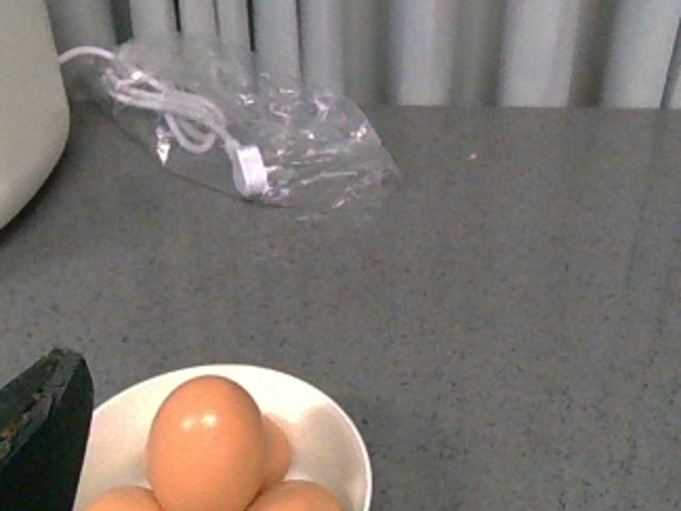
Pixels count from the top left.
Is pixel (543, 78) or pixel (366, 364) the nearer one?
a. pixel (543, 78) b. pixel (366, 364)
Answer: b.
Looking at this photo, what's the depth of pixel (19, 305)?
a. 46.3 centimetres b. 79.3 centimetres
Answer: a.
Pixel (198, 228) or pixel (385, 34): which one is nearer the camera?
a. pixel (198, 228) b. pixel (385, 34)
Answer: a.
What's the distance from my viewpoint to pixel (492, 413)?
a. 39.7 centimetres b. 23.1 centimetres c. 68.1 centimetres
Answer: a.
